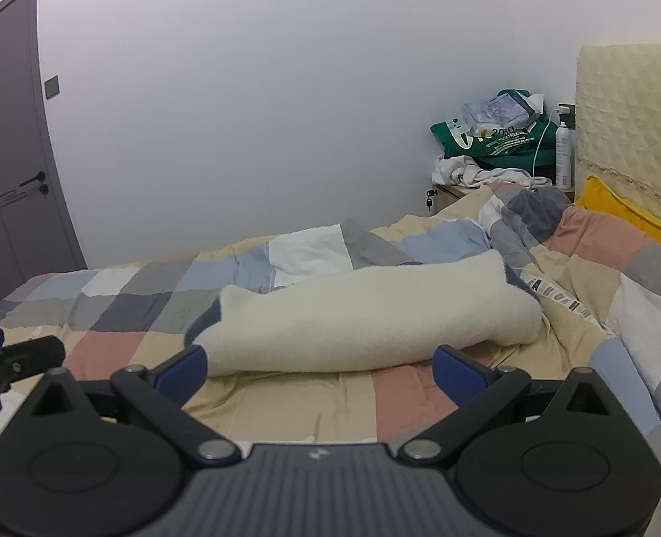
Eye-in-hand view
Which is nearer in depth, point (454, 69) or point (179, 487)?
point (179, 487)

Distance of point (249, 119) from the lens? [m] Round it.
around 1.3 metres

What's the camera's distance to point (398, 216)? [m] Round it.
around 1.4 metres

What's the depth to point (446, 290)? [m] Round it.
around 0.5 metres

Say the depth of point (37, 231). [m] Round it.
around 1.4 metres

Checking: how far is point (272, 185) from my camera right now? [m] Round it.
around 1.4 metres

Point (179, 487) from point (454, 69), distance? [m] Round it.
around 1.5 metres

